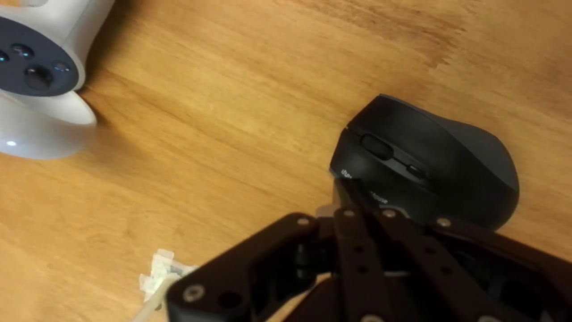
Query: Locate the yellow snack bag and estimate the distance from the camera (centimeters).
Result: There isn't a yellow snack bag in this view.
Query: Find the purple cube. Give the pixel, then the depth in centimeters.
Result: This photo doesn't show any purple cube.
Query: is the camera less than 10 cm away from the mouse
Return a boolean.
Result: false
